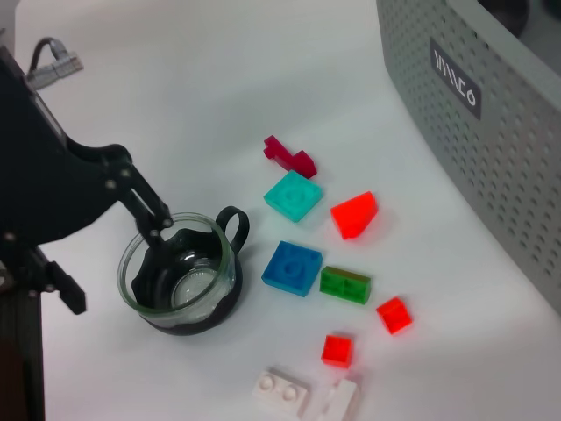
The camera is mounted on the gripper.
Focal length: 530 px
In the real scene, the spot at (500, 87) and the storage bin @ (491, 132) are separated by 3.4 cm, point to point.
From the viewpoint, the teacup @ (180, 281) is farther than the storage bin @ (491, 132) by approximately 10.1 cm.
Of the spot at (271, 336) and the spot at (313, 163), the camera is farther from the spot at (313, 163).
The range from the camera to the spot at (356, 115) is 43.8 cm.
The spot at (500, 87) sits 24.9 cm from the camera.
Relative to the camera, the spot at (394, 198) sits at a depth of 38.2 cm.
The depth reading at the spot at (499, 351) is 30.6 cm.
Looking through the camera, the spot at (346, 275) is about 34.1 cm away.
